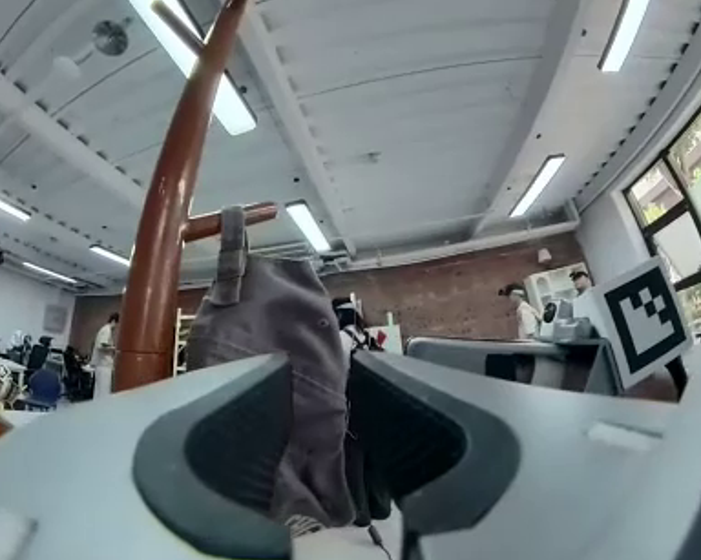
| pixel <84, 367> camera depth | 4.16m |
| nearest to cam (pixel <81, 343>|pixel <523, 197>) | pixel <523, 197> |
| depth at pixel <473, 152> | 2.51m |
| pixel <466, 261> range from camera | 4.36m |
